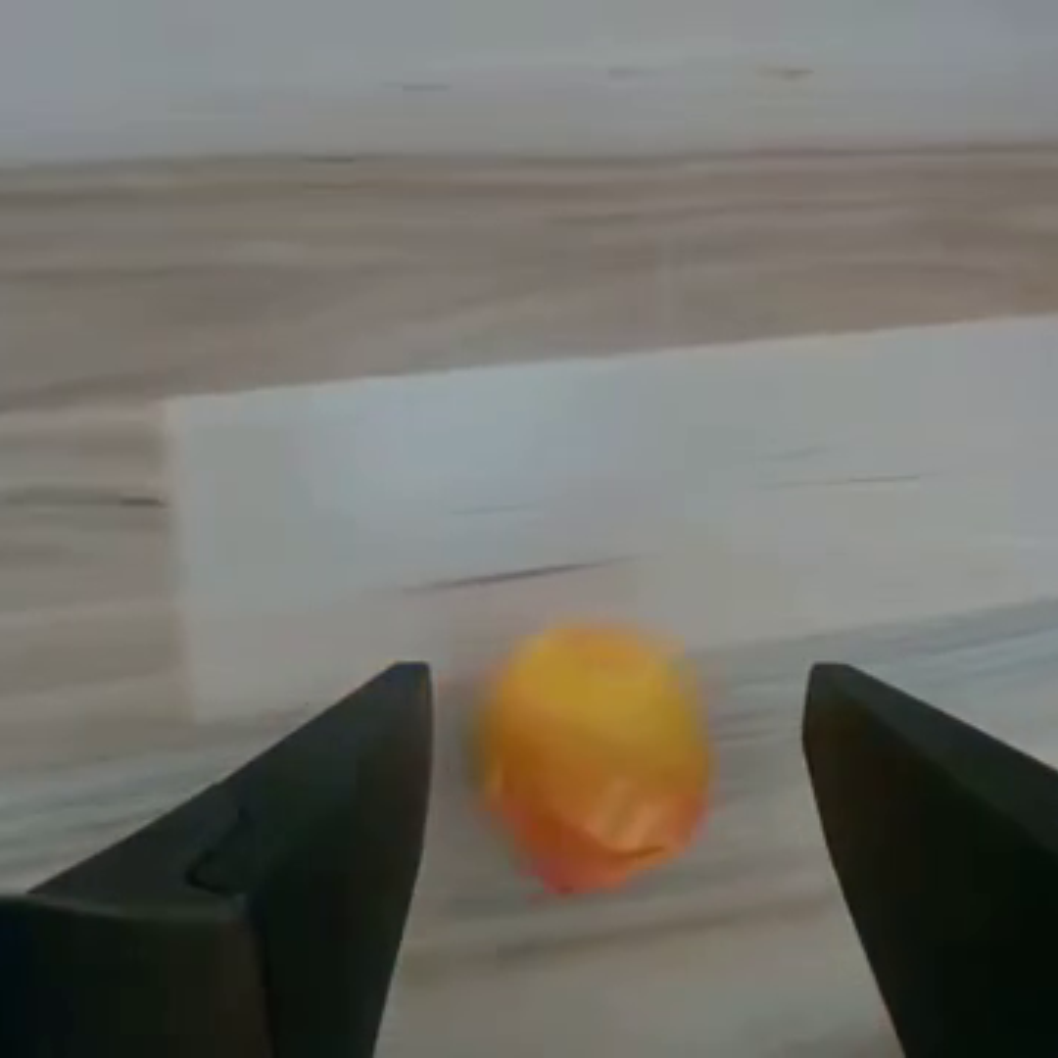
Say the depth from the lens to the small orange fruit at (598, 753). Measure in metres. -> 0.116 m
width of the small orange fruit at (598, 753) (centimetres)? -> 3.0 cm
